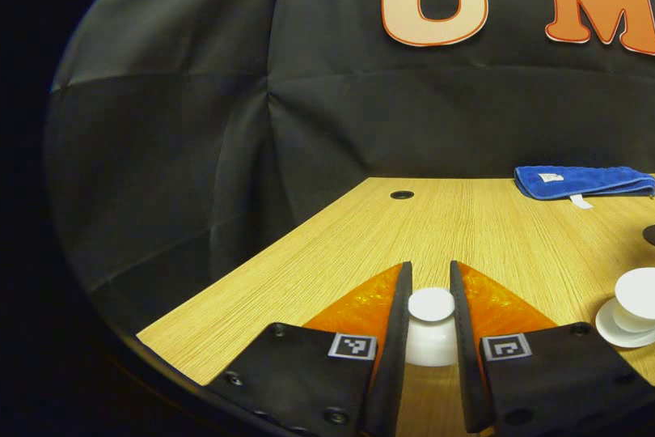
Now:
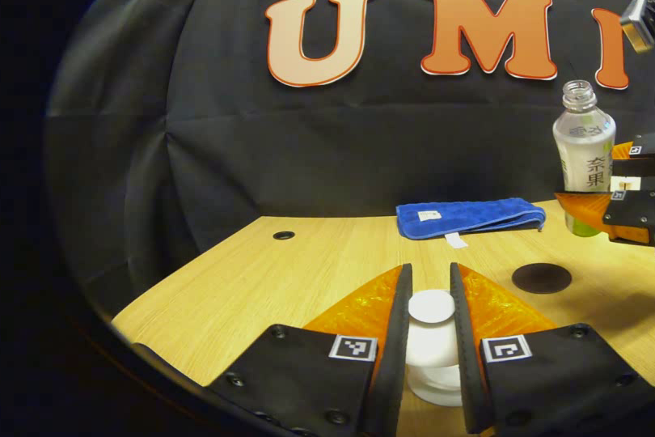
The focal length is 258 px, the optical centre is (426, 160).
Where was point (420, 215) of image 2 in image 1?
[542, 177]
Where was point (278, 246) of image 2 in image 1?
[400, 205]
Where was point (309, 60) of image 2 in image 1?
[430, 21]
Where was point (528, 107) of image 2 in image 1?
[640, 79]
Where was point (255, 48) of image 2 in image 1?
[364, 12]
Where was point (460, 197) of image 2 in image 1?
[576, 161]
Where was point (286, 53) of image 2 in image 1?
[404, 15]
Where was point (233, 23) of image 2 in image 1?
out of view
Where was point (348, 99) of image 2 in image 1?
[474, 59]
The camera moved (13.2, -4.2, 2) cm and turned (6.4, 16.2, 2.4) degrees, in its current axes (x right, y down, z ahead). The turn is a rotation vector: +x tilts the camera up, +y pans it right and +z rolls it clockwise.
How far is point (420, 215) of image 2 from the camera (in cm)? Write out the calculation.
Same point in image 1: (542, 177)
Lens distortion: too large to triangulate
Estimated depth ≈ 63.8 cm
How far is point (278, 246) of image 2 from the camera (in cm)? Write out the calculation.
Same point in image 1: (400, 205)
Lens distortion: too large to triangulate
Estimated depth ≈ 48.1 cm
